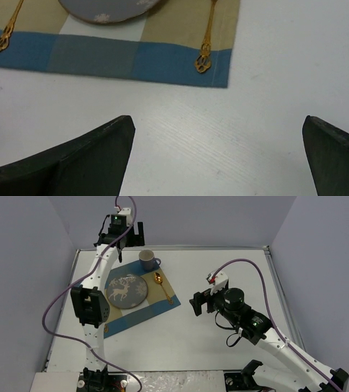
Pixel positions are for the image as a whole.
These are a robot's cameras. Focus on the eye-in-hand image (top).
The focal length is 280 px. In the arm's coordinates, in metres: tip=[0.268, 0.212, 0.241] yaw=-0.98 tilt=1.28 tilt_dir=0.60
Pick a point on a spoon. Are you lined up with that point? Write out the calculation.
Spoon: pixel (212, 11)
Going straight down, the gripper lands at: (226, 173)
Error right in the image ~ -0.019 m
Error up in the image ~ 0.254 m
Image right, in the arm's axes = (cos(yaw), sin(yaw)) = (cos(-0.98), sin(-0.98)) = (0.557, -0.830)
Image up, in the arm's axes = (-sin(yaw), cos(yaw)) = (0.830, 0.557)
Move = error right * image right + error up * image up = -0.019 * (0.557, -0.830) + 0.254 * (0.830, 0.557) = (0.200, 0.157) m
Target = tip + move = (0.268, 0.212) + (0.200, 0.157) = (0.468, 0.369) m
Distance to move = sqrt(0.200**2 + 0.157**2) = 0.254 m
Lined up (within 0.02 m)? 0.254 >= 0.02, so no
